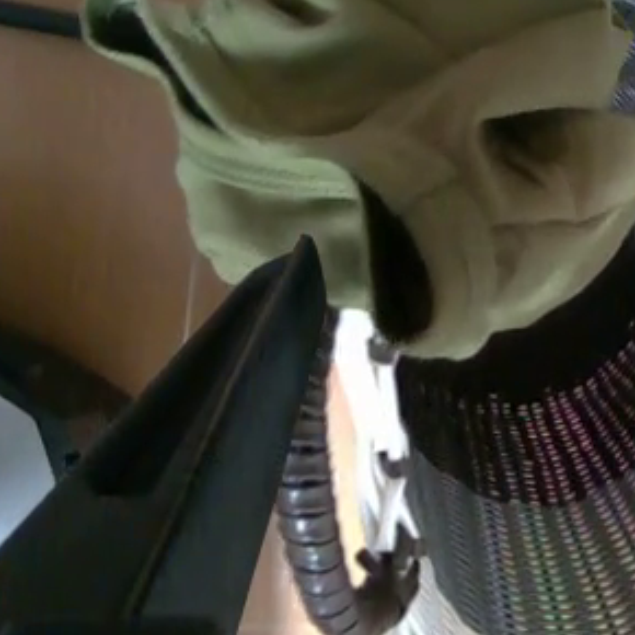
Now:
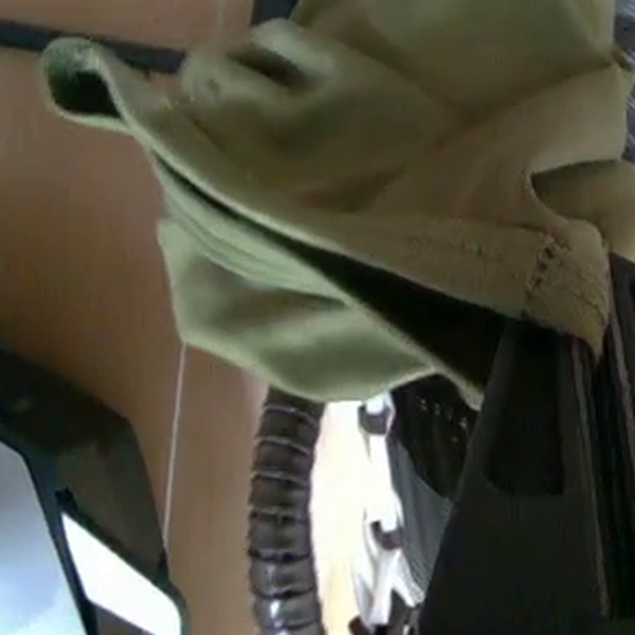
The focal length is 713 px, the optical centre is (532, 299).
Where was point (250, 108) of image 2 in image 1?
[269, 44]
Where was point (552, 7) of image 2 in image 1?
out of view
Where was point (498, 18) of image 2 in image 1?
out of view
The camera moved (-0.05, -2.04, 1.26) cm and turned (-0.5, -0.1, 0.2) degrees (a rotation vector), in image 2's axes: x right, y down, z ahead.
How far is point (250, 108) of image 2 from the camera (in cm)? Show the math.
Match in image 1: (269, 44)
Lens distortion: small
With the camera's turn undone = (269, 44) rotated by (0.5, 0.1, -0.2) degrees = (269, 38)
Disparity in y = 38 - 108 = -70 px
Pixels from centre = 38 - 299 = -261 px
Depth = (focal length * move down - pixels from centre * move ahead) / disparity = (713 * (-2.04) - (-261) * 1.26) / (-70) = (-1454.52 - (-328.86)) / (-70) = -1125.66 / (-70) = 16.1 cm
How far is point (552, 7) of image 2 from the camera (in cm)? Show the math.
Match in image 1: out of view, so can't triangulate
Depth by eye: about 16.9 cm
